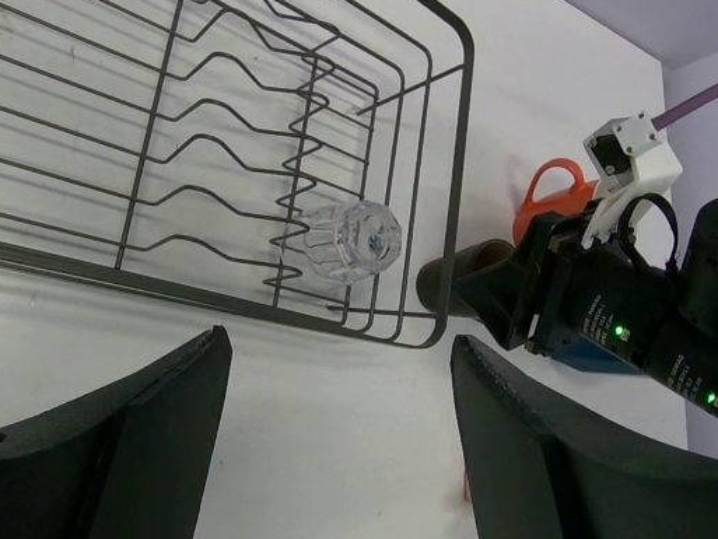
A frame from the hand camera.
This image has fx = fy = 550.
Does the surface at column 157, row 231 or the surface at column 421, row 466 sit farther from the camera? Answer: The surface at column 421, row 466
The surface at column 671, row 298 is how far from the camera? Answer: 302 millimeters
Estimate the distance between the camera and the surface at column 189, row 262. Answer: 385 millimeters
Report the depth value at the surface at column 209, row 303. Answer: 371 millimeters
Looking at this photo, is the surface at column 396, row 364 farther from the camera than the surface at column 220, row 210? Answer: Yes
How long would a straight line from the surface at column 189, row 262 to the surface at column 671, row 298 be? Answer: 305 millimeters
